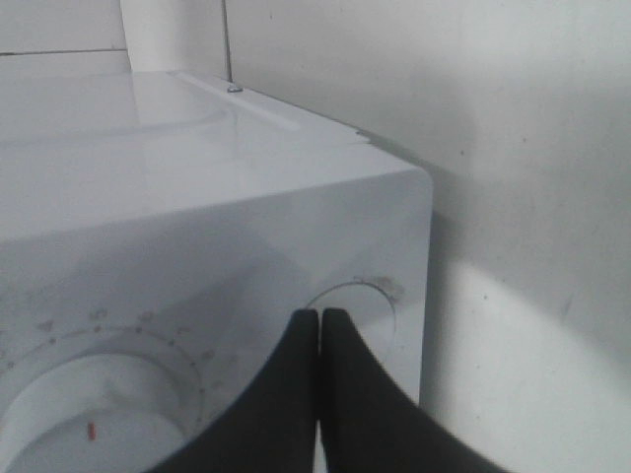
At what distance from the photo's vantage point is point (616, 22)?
9.7 centimetres

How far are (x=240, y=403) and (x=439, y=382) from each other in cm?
11.8

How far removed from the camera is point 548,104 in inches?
4.54

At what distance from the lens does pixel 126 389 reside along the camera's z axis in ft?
0.324

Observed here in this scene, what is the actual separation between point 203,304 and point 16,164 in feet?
0.224

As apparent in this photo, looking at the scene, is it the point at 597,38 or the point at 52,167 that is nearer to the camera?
the point at 597,38

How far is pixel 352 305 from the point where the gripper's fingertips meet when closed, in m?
0.018

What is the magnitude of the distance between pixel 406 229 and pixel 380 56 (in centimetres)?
7.3

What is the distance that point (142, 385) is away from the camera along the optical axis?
102 mm

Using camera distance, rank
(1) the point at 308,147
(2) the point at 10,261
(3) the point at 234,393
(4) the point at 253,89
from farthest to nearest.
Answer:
(4) the point at 253,89, (1) the point at 308,147, (3) the point at 234,393, (2) the point at 10,261

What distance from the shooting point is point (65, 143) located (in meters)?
0.157

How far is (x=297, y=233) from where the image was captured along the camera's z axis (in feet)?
0.390

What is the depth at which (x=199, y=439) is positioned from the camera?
0.066 m

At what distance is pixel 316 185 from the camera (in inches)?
4.66

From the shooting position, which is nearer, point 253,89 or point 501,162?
point 501,162

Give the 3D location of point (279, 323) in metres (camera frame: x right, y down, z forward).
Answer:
(-0.009, 0.027, 0.124)

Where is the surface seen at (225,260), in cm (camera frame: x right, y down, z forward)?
(-2.1, 1.0, 11.3)

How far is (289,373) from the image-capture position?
0.087 m

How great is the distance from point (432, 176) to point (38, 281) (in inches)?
4.47

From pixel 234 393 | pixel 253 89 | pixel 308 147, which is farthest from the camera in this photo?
pixel 253 89

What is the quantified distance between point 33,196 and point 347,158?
0.256 ft

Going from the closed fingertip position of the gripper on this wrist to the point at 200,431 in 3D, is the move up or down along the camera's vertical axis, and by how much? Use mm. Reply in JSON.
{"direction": "down", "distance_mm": 21}

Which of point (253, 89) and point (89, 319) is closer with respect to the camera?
point (89, 319)

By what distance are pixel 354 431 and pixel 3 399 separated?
0.246ft

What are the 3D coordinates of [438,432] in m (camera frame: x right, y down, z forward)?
(0.017, 0.030, 0.070)

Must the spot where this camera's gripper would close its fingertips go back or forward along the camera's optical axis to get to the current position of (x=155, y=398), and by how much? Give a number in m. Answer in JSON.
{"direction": "back", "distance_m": 0.019}

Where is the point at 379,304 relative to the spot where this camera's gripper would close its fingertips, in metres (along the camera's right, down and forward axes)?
(0.017, -0.007, 0.017)
